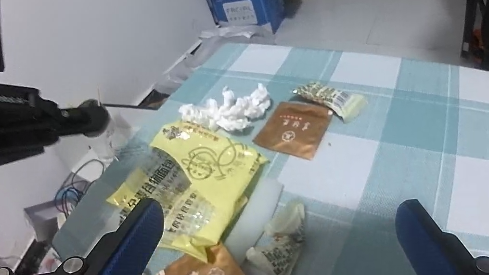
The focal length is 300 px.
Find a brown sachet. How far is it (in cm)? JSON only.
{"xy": [292, 130], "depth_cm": 28.6}
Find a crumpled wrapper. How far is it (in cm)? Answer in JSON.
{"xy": [284, 246], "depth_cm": 19.1}
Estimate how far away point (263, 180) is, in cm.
24.6
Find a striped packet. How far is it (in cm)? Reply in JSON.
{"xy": [331, 98], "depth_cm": 28.7}
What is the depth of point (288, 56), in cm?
38.5
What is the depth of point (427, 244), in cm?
7.9
